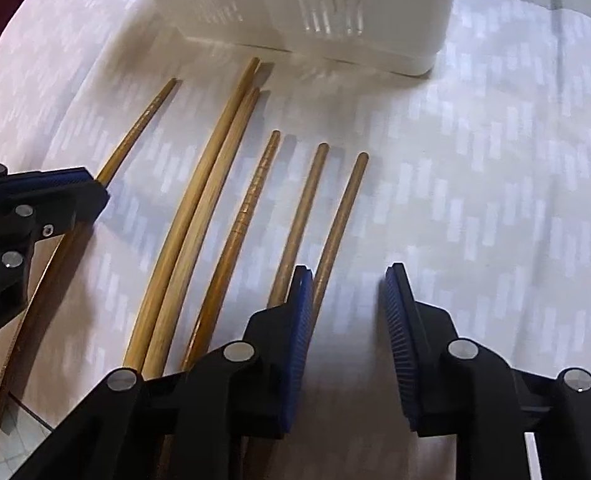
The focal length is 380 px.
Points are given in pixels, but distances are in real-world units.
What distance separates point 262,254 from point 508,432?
0.351 ft

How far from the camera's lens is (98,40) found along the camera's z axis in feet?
0.631

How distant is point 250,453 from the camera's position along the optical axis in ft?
0.424

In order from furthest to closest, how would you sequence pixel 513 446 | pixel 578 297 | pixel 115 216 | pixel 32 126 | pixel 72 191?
pixel 32 126 > pixel 115 216 > pixel 72 191 > pixel 578 297 > pixel 513 446

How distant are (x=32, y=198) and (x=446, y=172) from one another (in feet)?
0.516

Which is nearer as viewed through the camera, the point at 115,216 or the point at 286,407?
the point at 286,407

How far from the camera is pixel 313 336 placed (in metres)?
0.134

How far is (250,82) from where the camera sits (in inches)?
6.27

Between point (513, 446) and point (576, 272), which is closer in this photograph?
point (513, 446)

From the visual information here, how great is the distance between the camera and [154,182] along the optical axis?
160 mm

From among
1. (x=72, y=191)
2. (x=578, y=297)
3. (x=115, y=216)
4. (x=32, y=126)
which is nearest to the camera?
(x=578, y=297)

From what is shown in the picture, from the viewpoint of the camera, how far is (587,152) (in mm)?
123

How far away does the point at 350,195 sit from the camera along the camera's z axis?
14.1cm

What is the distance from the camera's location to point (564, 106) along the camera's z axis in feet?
0.421

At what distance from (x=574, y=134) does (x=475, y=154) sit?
4.9 centimetres

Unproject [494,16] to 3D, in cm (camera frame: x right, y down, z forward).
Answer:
(9.5, -10.6, 14.4)

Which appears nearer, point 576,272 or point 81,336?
point 576,272

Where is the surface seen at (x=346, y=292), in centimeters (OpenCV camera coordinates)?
(1.8, 1.9, 13.4)

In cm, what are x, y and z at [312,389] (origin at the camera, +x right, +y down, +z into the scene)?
(0.5, 5.4, 13.0)

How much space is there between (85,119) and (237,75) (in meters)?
0.090

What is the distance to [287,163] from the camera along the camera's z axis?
0.487ft

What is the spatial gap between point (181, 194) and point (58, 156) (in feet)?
0.288

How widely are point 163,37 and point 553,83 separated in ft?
0.652
